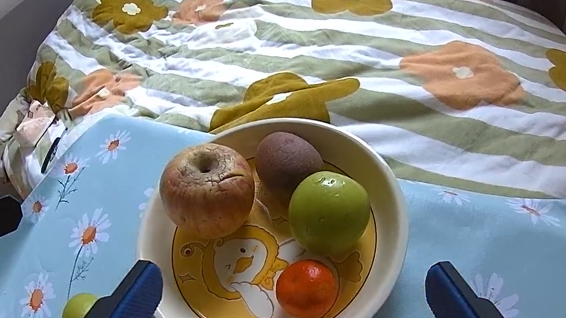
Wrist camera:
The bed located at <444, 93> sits 54 cm from the camera.
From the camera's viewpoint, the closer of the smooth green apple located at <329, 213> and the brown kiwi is the smooth green apple.
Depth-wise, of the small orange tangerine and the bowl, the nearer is the small orange tangerine.
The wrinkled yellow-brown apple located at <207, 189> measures 7 cm across.
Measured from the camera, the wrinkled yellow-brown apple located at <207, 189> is 20 cm away.
